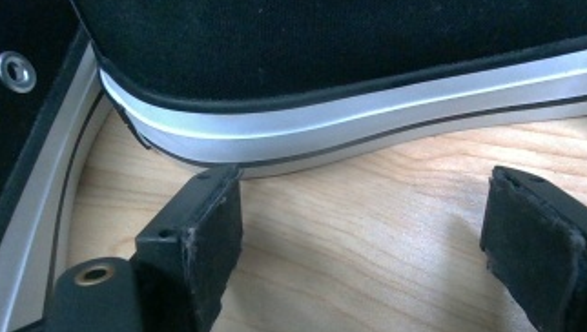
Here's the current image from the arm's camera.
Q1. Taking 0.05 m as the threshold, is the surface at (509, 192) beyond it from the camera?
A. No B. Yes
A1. B

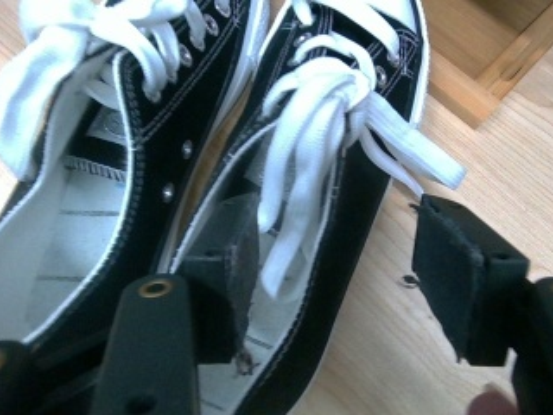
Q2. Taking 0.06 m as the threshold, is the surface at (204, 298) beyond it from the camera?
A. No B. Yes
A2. B

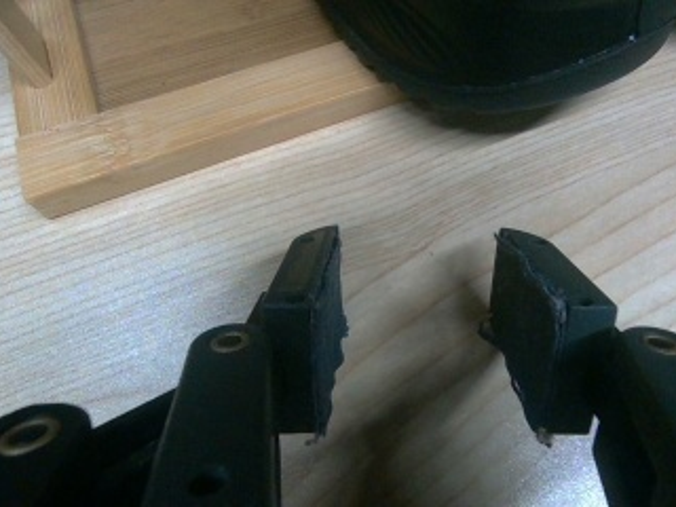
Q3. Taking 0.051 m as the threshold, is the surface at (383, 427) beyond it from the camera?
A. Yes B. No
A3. A

